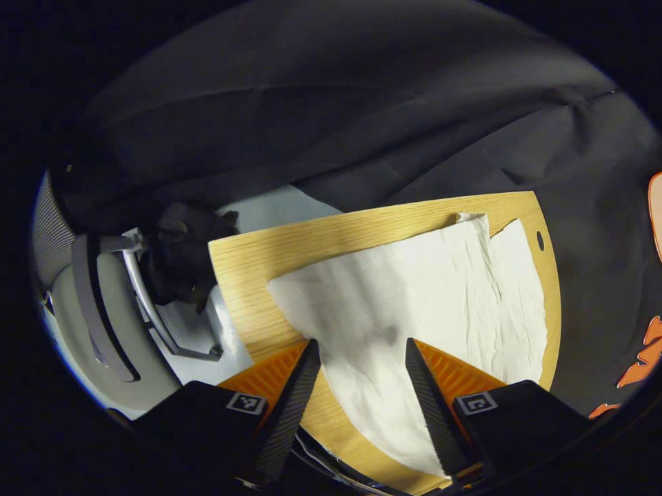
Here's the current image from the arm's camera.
[request] Is the point at (365, 325) nearer to the camera than the point at (518, 379), or the other way round?
(1) the point at (518, 379) (2) the point at (365, 325)
[reply] (2)
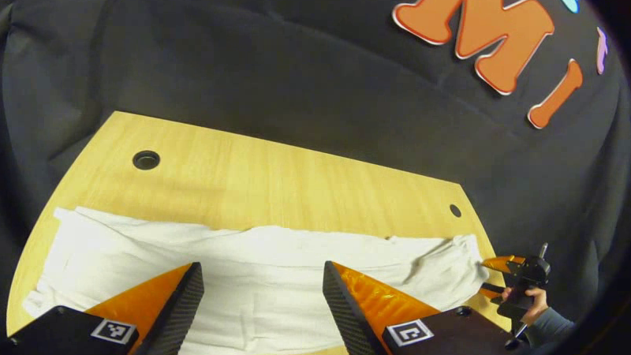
[request] Is the point at (237, 177) nearer to the camera than the trousers @ (255, 289), or the other way round?
(1) the trousers @ (255, 289) (2) the point at (237, 177)
[reply] (1)
